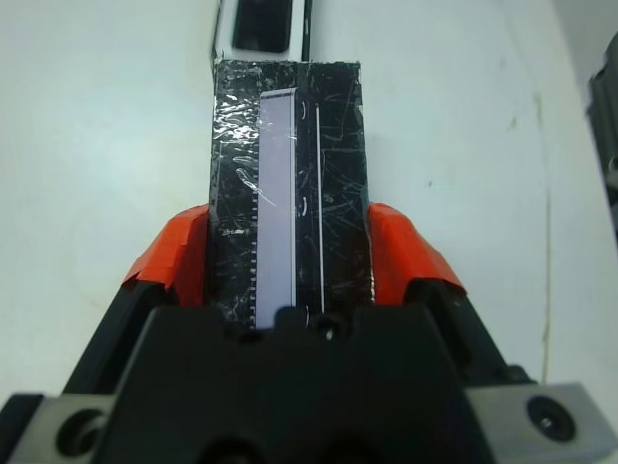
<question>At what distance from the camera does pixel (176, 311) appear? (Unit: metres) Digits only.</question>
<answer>0.057</answer>
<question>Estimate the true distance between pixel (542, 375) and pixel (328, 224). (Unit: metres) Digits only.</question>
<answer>0.135</answer>
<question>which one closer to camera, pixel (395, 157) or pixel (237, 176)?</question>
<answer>pixel (237, 176)</answer>
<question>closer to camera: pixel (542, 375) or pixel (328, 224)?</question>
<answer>pixel (328, 224)</answer>
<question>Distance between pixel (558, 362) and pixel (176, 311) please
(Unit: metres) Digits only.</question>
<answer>0.185</answer>
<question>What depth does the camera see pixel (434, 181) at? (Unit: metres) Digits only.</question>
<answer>0.174</answer>
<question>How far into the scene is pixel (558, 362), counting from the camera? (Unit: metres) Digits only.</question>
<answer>0.154</answer>
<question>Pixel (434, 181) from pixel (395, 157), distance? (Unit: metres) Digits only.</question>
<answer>0.025</answer>
